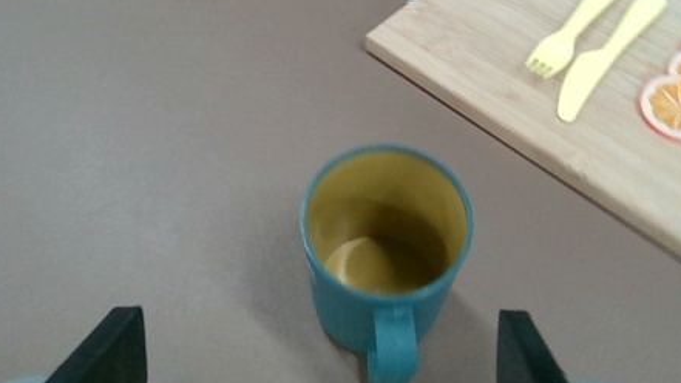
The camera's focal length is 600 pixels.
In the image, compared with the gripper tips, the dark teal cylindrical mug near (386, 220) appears higher.
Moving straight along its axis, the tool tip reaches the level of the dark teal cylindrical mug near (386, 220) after 7.7 in.
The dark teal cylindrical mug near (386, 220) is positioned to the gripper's right.
